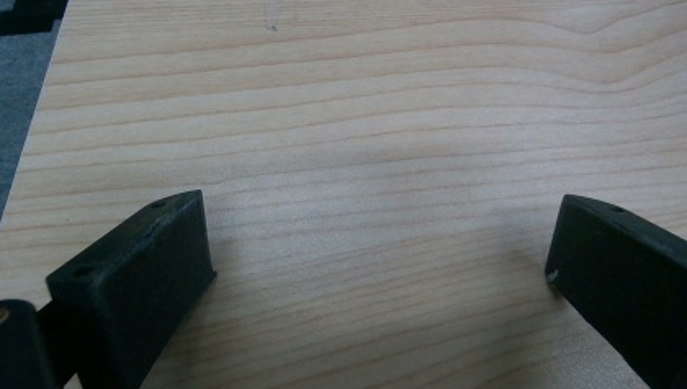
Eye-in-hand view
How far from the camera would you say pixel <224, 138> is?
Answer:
About 4.5 in
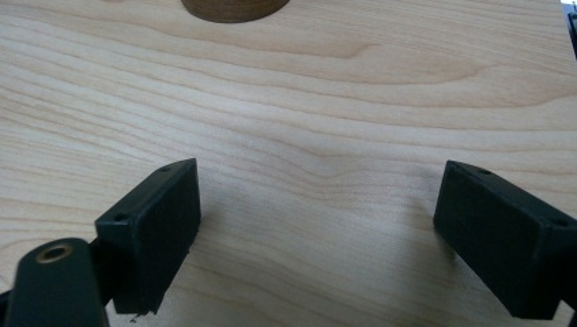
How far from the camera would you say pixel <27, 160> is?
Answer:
About 4.5 in
